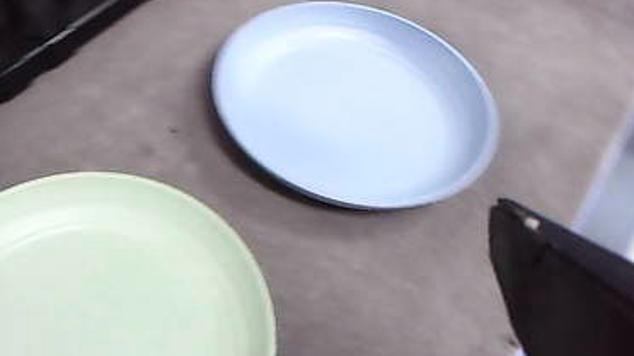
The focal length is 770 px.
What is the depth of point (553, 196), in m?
0.532
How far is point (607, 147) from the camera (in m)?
0.572
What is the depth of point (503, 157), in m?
0.554
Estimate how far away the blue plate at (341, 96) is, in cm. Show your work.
Physical span ≈ 20.3 cm
Edge pixels: (217, 60), (492, 152)
Span in the image = √((492 - 217)² + (152 - 60)²) = 290 px
Depth = focal length × physical span / span in the image = 770 × 20.3 / 290 = 53.9 cm
